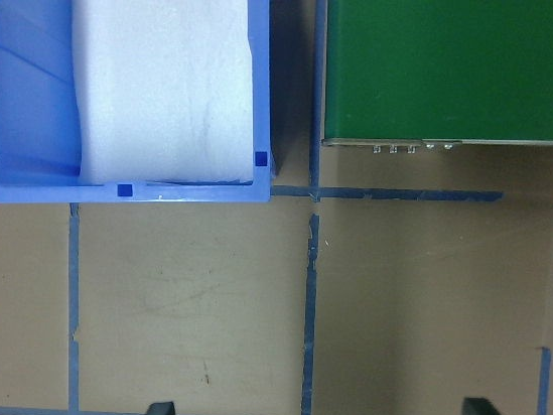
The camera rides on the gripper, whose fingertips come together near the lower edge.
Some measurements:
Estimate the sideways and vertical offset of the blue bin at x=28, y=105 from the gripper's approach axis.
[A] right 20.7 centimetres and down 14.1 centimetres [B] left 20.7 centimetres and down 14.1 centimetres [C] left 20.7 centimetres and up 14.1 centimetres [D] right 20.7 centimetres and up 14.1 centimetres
C
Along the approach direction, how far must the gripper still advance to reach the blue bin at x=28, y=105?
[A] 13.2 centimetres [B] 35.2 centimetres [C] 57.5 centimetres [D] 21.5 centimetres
D
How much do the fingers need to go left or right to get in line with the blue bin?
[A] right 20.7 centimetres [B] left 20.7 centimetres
B
